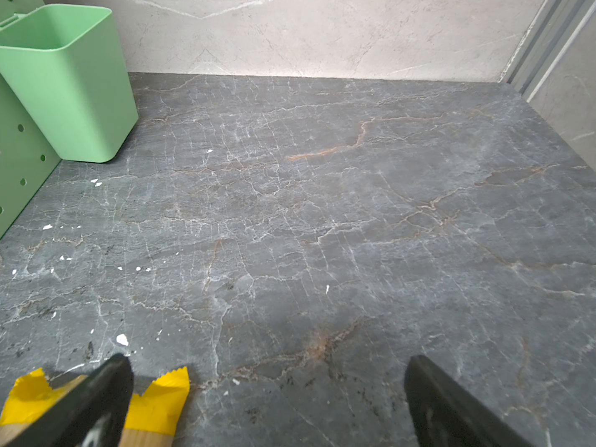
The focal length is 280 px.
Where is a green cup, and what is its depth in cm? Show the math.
Location: (64, 82)
Edge pixels: (27, 110), (120, 45)
Apparent span = sqrt((120 - 27)^2 + (110 - 45)^2) = 113 px
Physical span ≈ 9.3 cm
Distance from the camera = focal length * physical span / apparent span = 280 * 9.3 / 113 = 23.0 cm
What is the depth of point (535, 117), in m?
0.328
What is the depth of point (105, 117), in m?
0.250
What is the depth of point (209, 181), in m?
0.260
